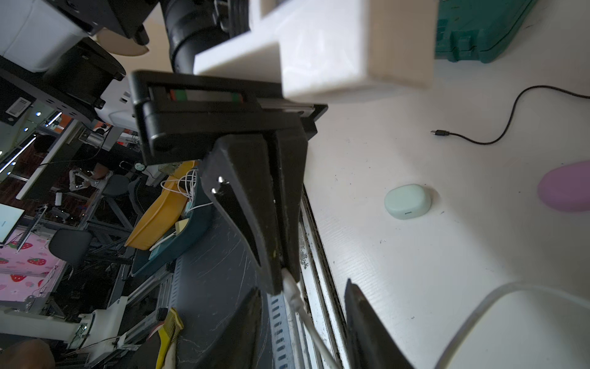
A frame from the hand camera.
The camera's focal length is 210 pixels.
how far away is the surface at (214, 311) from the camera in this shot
464 mm, roughly.
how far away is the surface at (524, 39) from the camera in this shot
296 mm, roughly.
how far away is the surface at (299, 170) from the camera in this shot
130 mm, roughly.
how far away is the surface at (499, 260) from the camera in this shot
220 mm, roughly.
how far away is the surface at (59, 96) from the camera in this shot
271 mm, roughly.
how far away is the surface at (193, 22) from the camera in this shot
129 mm, roughly.
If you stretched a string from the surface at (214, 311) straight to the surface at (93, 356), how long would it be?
I'd say 558 mm.
